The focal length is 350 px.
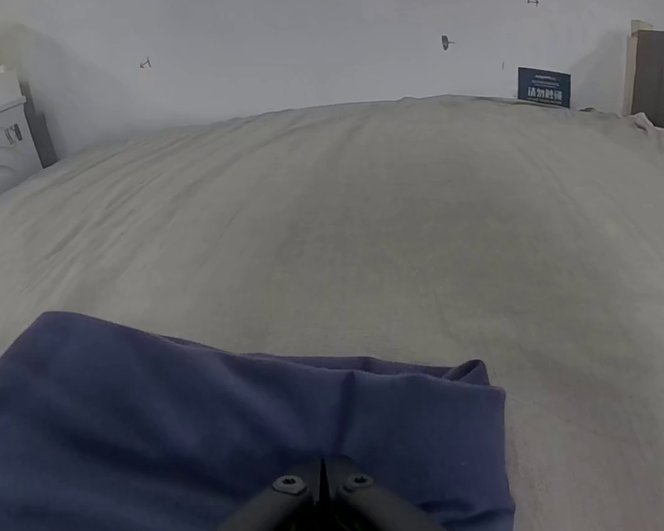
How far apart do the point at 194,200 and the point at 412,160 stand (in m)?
0.240

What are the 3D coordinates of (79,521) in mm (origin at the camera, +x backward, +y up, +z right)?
(-86, -94, -97)

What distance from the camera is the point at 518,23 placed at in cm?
79.0

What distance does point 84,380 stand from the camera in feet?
0.411

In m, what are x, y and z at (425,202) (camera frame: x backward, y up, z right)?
(-0.285, 0.054, 0.077)

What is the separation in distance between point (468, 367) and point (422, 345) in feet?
0.083

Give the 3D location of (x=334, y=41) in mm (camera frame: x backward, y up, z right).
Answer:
(-926, 668, 8)

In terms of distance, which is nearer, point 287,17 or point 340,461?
point 340,461

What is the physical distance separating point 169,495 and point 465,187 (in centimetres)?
31.4

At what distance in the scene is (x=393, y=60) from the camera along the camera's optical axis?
36.58 inches

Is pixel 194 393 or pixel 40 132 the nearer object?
pixel 194 393

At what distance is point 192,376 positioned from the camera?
129 millimetres

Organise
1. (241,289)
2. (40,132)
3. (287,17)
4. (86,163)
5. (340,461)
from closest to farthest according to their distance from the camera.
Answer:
(340,461) → (241,289) → (86,163) → (287,17) → (40,132)

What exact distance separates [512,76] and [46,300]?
3.854 feet

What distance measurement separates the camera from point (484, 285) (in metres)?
0.191

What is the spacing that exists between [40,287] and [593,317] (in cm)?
42.5

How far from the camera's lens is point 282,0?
0.871m

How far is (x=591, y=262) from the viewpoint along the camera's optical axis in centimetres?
19.8

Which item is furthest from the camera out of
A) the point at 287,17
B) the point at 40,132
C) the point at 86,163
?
the point at 40,132

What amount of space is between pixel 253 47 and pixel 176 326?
106.6 centimetres

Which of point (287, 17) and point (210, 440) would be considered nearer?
point (210, 440)

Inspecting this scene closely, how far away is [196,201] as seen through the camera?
34.8 cm

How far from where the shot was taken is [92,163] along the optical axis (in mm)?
779
